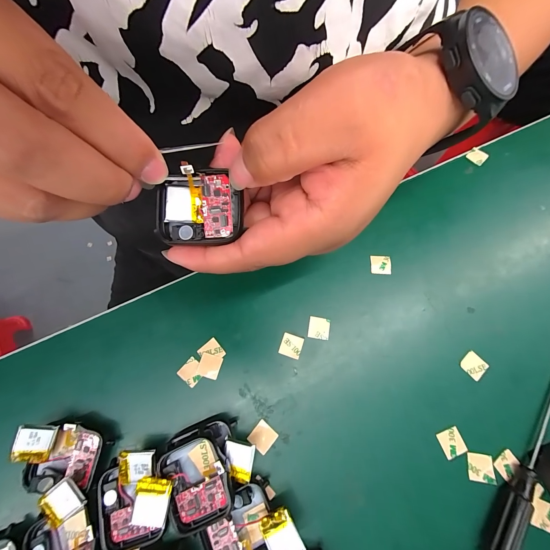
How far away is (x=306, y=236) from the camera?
11.6 centimetres

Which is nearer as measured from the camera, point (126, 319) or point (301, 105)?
point (301, 105)

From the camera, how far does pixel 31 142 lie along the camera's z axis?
7.9cm

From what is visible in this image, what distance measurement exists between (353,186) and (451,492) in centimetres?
20.3

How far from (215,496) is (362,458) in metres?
0.095

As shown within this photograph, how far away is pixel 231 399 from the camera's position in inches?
7.43

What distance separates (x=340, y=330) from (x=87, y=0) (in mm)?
226

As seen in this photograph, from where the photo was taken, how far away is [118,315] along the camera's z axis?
8.11 inches

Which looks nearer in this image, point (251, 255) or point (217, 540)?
point (251, 255)

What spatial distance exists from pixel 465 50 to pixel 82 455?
29.3cm

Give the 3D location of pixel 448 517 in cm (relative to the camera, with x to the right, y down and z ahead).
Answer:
(10.7, 14.9, 17.0)

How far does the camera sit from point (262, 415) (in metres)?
0.186

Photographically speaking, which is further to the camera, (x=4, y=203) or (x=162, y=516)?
(x=162, y=516)

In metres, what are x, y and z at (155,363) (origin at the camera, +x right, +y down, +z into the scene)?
(-0.087, 0.064, 0.198)

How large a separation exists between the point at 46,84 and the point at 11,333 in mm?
1060

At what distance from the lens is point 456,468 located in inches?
7.03

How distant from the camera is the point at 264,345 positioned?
0.657ft

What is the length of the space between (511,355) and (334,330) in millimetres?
131

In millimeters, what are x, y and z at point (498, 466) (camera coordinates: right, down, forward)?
(145, 124, 179)

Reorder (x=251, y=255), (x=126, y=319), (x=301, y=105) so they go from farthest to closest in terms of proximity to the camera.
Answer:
(x=126, y=319) > (x=251, y=255) > (x=301, y=105)

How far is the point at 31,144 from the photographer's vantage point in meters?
0.080

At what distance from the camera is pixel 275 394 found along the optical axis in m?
0.190

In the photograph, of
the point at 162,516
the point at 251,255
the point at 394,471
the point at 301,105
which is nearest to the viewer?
the point at 301,105
